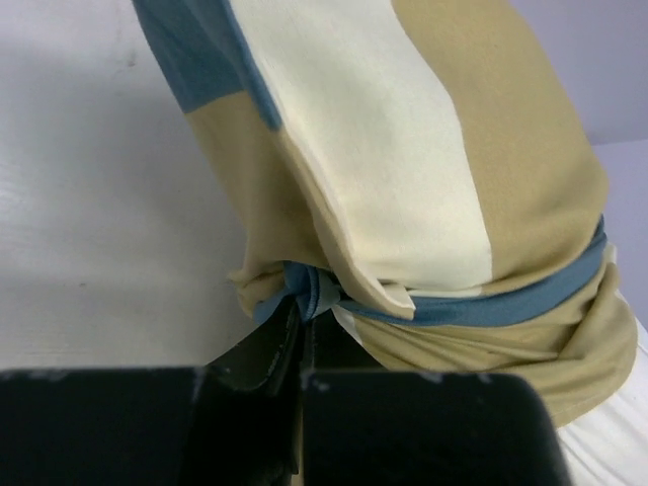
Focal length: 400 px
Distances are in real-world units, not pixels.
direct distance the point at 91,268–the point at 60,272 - 1.7 centimeters.
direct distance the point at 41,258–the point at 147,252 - 5.9 centimeters.
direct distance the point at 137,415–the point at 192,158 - 27.2 centimeters.
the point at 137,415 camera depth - 3.1 centimeters.
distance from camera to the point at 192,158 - 28.0 centimeters.
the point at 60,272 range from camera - 23.3 centimeters.
